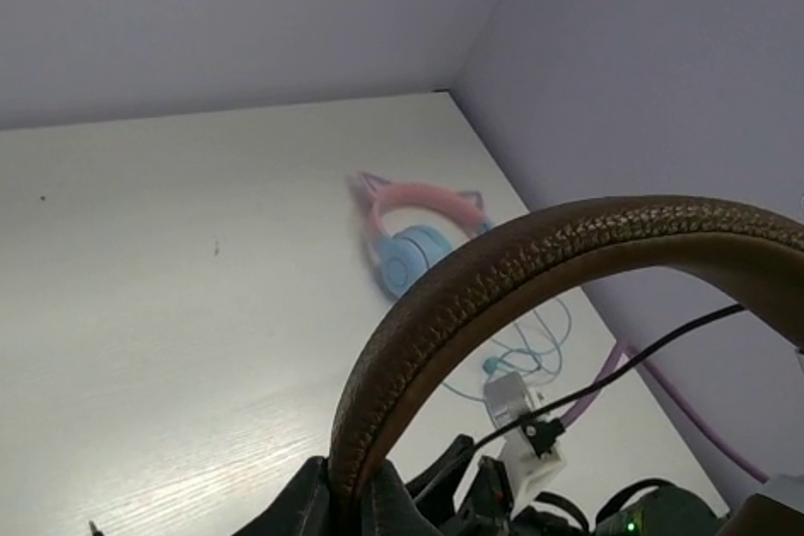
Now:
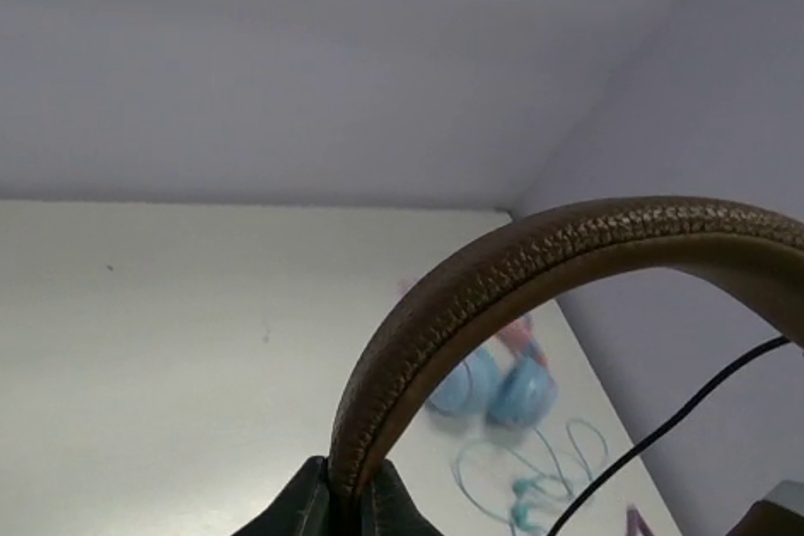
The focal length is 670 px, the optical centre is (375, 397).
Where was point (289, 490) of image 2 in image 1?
on the gripper
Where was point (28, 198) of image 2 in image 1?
out of view
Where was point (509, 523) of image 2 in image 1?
[483, 402]
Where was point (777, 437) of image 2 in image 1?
hidden
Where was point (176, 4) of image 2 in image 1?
out of view
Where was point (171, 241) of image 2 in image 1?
[103, 161]
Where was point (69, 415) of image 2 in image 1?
[28, 351]
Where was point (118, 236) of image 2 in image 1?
[46, 161]
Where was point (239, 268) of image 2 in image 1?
[179, 181]
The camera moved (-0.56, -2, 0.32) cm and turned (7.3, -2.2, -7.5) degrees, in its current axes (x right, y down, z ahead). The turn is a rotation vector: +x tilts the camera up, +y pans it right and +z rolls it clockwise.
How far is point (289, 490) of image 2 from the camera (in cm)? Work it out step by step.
In image 1: it moves with the camera, so can't triangulate
Depth ≈ 11.9 cm
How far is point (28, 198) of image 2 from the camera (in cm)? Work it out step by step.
In image 1: out of view, so can't triangulate
Depth ≈ 68.6 cm
